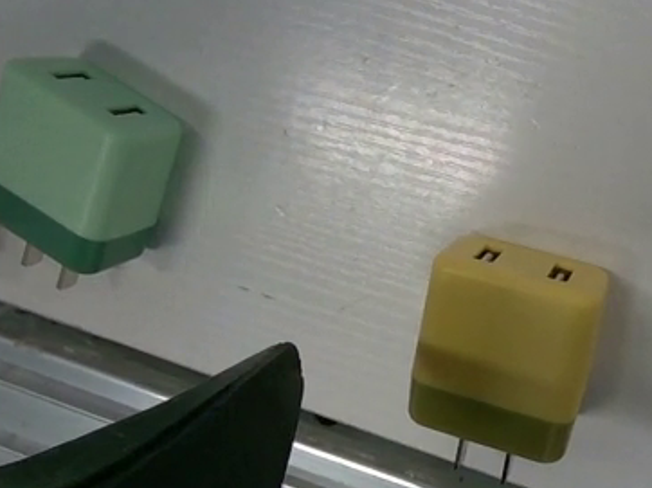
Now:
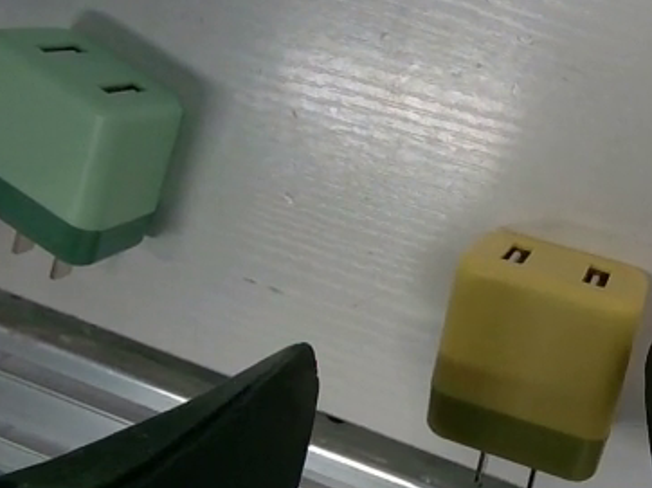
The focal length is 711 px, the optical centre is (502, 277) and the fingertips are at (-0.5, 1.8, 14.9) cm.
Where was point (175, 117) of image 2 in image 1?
[175, 138]
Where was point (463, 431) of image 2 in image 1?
[442, 419]
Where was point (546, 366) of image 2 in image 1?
[517, 356]
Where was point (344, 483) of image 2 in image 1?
[333, 480]
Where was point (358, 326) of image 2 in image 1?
[345, 328]
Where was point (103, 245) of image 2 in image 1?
[107, 255]
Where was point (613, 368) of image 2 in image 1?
[576, 355]
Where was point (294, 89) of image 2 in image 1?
[285, 110]
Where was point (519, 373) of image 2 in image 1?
[492, 363]
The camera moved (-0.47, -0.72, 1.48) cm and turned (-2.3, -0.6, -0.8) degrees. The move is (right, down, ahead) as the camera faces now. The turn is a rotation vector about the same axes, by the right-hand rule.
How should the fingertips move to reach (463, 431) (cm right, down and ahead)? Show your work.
Same point in image 1: (442, 419)
Lens distortion: small
Without the rotation = (442, 419) rotated by (2.3, 0.6, 0.8) degrees = (448, 389)
Shift in y = 389 - 431 = -42 px
Pixels from centre = 389 - 277 = 112 px
Depth = (focal length * move down - pixels from centre * move ahead) / shift = (711 * (-0.72) - 112 * 1.48) / (-42) = (-511.92 - 165.76) / (-42) = -677.68 / (-42) = 16.1 cm
Right of the camera = (x - centre x) * depth / focal length = (463 - 502) * 16.1 / 711 = -0.9 cm
Down from the camera = (y - centre y) * depth / focal length = (431 - 277) * 16.1 / 711 = 3.5 cm
Offset = (right, down, depth) - fingertips = (-0.9, 3.5, 16.1) - (-0.5, 1.8, 14.9) = (-0.4, 1.7, 1.2) cm
Would the fingertips close on that exact spot? no
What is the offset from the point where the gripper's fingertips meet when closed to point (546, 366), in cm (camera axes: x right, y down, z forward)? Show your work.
Same point in image 1: (517, 356)
Lens distortion: small
Without the rotation = (517, 356) rotated by (2.3, 0.6, 0.8) degrees = (523, 327)
Shift in y = 327 - 366 = -39 px
Pixels from centre = 327 - 277 = 50 px
Depth = (focal length * move down - pixels from centre * move ahead) / shift = (711 * (-0.72) - 50 * 1.48) / (-39) = (-511.92 - 74) / (-39) = -585.92 / (-39) = 15.0 cm
Right of the camera = (x - centre x) * depth / focal length = (546 - 502) * 15.0 / 711 = 0.9 cm
Down from the camera = (y - centre y) * depth / focal length = (366 - 277) * 15.0 / 711 = 1.9 cm
Offset = (right, down, depth) - fingertips = (0.9, 1.9, 15.0) - (-0.5, 1.8, 14.9) = (1.4, 0.1, 0.1) cm
Would the fingertips close on that exact spot? yes
